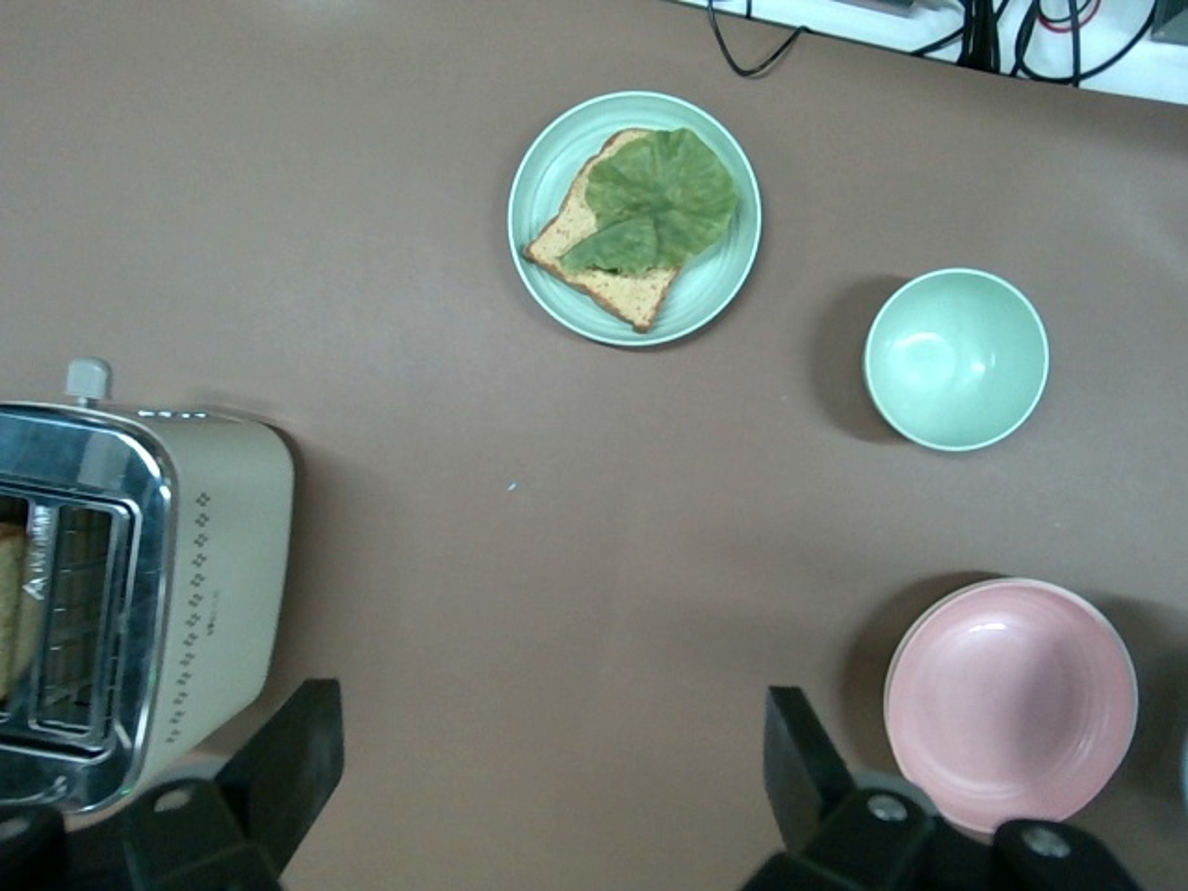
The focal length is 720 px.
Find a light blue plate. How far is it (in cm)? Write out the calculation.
Pixel: (570, 140)
Edges: (634, 91), (634, 346)
Size in the image = 346 - 91 = 255 px
Physical size ≈ 20.1 cm
Distance from the camera = focal length × physical size / size in the image = 720 × 20.1 / 255 = 56.8 cm
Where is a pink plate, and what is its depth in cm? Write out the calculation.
Pixel: (1012, 691)
Edges: (924, 789), (1100, 613)
Size in the image = √((1100 - 924)² + (789 - 613)²) = 249 px
Physical size ≈ 19.1 cm
Distance from the camera = focal length × physical size / size in the image = 720 × 19.1 / 249 = 55.2 cm
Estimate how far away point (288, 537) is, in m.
0.60
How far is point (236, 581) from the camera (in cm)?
51.1
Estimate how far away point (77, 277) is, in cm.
60.1
